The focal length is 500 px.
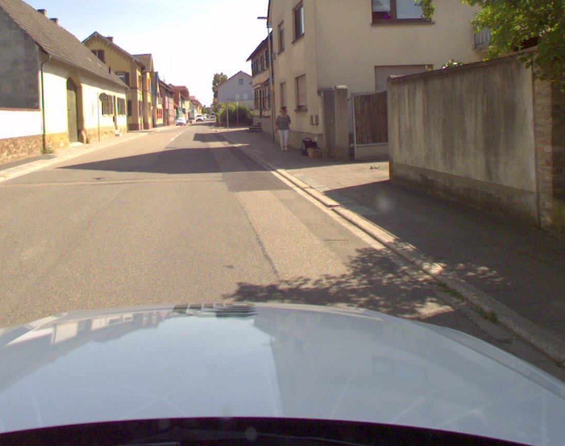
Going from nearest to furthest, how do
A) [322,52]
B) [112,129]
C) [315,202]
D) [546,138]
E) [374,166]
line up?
[546,138] → [315,202] → [374,166] → [322,52] → [112,129]

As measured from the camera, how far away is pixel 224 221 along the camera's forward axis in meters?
7.31

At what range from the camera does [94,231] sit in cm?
669

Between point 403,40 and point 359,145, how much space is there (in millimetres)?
4228

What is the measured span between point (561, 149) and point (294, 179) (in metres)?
5.89

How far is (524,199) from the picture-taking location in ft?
21.8

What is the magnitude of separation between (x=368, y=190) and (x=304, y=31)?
9.51 metres

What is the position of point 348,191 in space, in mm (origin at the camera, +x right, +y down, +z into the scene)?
(1128, -595, 9468)

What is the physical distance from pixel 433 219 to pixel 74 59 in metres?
24.9

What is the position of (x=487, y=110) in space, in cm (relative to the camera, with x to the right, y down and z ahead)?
(270, -152, 706)

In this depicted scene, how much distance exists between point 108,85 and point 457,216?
3488cm

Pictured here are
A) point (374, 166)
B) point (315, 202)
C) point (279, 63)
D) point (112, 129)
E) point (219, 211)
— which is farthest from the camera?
point (112, 129)

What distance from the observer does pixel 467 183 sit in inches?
308

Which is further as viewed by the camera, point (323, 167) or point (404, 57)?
point (404, 57)

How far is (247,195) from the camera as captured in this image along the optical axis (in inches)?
374

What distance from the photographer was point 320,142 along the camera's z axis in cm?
1595

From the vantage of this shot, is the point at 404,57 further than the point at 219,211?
Yes

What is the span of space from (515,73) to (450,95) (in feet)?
4.96

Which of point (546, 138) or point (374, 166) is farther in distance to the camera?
point (374, 166)

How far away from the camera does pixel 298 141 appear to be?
19.5 metres

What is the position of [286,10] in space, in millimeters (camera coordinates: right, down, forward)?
(182, -8602, 19829)

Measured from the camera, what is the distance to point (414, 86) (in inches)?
355

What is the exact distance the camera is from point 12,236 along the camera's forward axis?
6.44 metres
